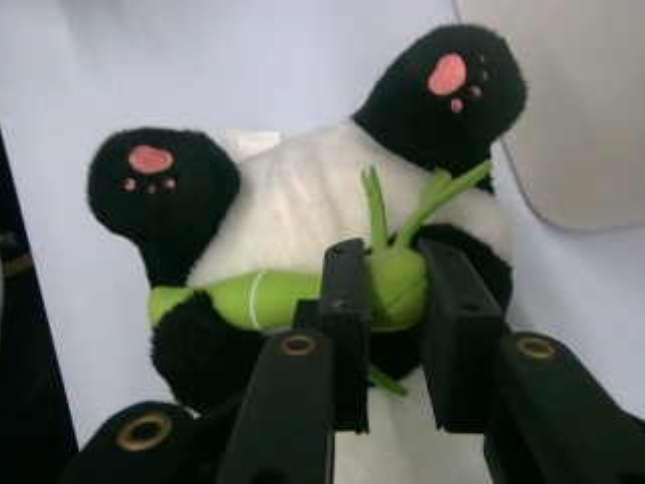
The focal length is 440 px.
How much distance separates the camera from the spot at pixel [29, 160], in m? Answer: Roughly 0.293 m
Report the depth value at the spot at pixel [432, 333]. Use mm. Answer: Roughly 87 mm
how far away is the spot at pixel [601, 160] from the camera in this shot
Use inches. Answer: Roughly 7.1 in
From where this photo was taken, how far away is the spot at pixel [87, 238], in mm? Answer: Roughly 272 mm
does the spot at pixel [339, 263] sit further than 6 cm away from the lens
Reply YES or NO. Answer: YES
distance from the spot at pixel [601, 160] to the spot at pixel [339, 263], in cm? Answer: Roughly 15.0 cm
